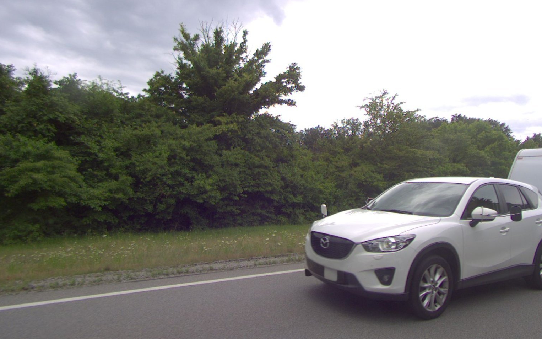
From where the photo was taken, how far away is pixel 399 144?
89.1ft

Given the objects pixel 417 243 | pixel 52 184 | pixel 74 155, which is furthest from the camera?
pixel 74 155

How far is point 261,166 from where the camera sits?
57.8ft

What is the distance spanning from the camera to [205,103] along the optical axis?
19.4 metres

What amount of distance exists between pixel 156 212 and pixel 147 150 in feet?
12.0

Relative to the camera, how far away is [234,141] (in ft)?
59.6

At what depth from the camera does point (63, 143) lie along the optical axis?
49.8ft

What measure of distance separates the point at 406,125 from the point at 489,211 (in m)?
20.6

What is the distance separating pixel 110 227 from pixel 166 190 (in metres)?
2.58

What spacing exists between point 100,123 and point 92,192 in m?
4.79

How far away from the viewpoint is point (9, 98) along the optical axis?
14.6 m

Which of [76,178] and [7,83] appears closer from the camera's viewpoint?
[76,178]

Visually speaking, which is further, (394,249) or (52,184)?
(52,184)

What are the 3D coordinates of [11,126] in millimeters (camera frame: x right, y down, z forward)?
(-9792, -1542, 13514)

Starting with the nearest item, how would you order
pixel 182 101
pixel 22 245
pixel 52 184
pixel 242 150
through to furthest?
pixel 22 245 < pixel 52 184 < pixel 242 150 < pixel 182 101

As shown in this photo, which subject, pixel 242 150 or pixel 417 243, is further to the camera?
pixel 242 150

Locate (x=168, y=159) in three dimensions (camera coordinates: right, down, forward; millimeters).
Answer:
(-4328, -403, 14899)

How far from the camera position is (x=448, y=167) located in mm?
26419

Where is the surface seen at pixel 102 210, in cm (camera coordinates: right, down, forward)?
(-658, 154, 1376)

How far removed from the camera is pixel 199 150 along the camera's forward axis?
15.8m

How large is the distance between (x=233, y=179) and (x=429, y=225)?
1163cm

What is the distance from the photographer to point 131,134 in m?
15.4

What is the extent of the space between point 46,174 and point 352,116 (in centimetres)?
2186
